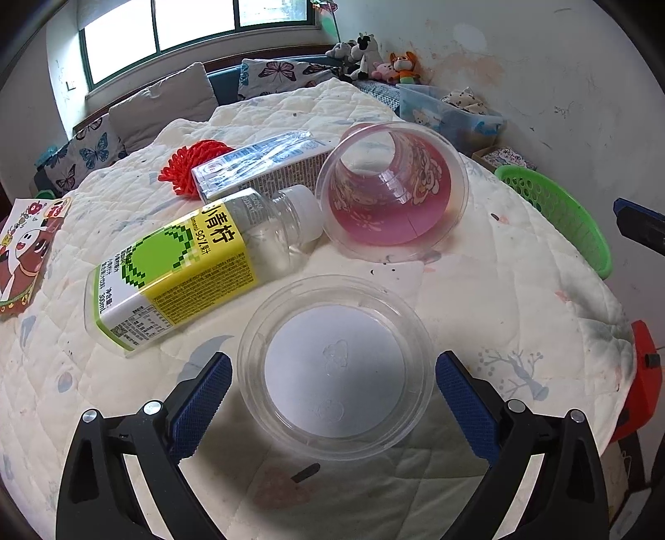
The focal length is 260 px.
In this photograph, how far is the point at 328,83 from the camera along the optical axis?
44.6 cm

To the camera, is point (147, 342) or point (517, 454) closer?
point (517, 454)

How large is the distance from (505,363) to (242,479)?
0.524ft

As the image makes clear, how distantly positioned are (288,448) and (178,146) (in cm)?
42.9

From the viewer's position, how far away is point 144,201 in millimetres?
226

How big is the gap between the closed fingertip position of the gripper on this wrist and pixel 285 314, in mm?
35

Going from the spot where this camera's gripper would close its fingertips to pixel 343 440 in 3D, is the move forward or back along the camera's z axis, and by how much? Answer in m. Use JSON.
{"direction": "back", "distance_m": 0.024}

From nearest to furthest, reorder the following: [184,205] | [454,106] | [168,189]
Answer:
[184,205] < [168,189] < [454,106]

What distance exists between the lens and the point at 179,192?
0.208 meters

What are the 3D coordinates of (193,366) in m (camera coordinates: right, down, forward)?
(-0.079, 0.048, 0.126)

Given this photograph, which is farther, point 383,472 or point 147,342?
point 147,342

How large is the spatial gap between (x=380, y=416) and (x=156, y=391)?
0.127 m

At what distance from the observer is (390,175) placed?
21.2 cm

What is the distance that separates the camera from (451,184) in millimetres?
142

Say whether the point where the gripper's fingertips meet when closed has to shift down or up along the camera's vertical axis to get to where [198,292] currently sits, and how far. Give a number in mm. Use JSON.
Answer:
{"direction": "up", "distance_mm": 29}

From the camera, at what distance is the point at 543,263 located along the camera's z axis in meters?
0.173

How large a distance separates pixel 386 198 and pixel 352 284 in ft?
0.282

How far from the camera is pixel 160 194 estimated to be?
23.0 cm

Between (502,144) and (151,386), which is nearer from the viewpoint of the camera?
(151,386)

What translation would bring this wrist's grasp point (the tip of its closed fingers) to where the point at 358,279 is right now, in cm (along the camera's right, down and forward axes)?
(1.7, -3.7, 3.1)

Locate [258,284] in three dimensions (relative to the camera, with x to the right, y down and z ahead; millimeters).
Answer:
(-45, 1, 153)

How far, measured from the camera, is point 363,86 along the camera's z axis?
1.141 metres

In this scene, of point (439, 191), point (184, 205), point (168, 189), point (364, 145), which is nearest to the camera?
point (439, 191)

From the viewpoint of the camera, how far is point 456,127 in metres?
0.736

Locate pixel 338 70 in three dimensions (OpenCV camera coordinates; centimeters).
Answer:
(4.2, -130.4, 117.4)

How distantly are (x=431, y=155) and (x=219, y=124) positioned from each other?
385mm

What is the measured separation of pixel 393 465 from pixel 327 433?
3.7 cm
